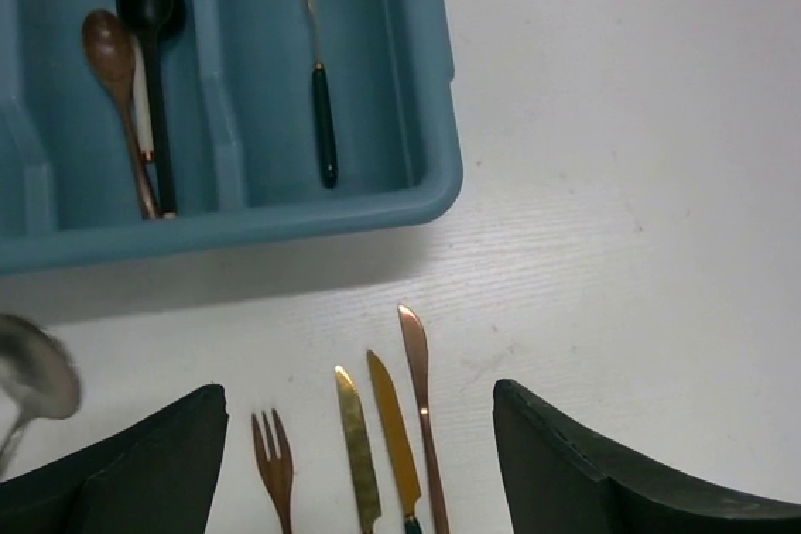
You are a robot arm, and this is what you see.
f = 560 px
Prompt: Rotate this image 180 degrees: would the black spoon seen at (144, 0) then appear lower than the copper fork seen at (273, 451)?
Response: yes

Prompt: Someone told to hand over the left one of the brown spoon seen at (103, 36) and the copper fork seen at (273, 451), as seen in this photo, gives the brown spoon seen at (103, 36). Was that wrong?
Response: no

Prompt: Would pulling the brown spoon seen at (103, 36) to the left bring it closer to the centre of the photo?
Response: no

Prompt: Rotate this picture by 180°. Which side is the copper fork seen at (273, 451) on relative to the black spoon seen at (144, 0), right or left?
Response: left

